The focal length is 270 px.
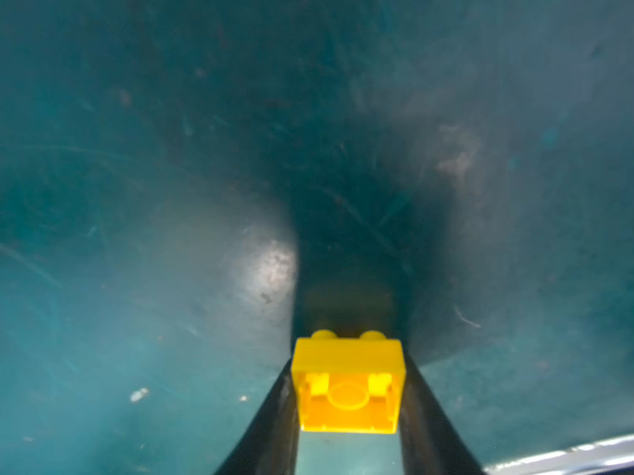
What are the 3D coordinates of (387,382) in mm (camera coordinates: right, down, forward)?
(21, 40, 80)

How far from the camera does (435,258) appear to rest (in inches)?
2.76

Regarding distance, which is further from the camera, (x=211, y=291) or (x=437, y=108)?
(x=211, y=291)

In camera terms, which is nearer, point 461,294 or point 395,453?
point 461,294

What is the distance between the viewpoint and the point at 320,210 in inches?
2.64

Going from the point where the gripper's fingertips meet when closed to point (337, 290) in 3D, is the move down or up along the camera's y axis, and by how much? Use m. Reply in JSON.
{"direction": "up", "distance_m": 0.030}

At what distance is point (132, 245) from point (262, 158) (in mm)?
46

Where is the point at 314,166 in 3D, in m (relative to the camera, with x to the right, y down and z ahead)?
(0.000, -0.016, 0.061)

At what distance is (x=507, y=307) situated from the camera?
0.250ft

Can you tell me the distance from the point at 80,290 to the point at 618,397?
0.617 ft

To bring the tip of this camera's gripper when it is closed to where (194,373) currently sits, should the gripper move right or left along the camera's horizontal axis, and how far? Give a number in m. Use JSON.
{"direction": "left", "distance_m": 0.054}

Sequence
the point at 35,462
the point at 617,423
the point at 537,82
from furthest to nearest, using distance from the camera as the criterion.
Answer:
the point at 35,462 → the point at 617,423 → the point at 537,82

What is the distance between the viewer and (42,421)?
13.7 cm

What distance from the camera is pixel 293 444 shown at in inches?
3.35

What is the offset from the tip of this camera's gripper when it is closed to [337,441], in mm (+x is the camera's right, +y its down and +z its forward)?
(1, 42, 29)

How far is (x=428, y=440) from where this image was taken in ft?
0.20

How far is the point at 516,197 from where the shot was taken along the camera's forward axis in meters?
0.06

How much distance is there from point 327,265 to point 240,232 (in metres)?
0.03

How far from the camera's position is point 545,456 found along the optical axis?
117 millimetres

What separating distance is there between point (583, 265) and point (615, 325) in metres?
0.03

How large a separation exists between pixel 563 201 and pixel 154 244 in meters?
0.11

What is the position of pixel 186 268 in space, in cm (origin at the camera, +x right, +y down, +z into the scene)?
(-3.7, 0.8, 8.2)

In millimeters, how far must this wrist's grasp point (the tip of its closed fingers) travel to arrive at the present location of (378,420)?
18

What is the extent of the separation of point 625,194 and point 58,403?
0.21 meters

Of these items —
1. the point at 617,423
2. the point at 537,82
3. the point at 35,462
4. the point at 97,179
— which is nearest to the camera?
the point at 537,82

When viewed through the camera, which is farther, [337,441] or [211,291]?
[337,441]

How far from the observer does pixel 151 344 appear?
0.333 feet
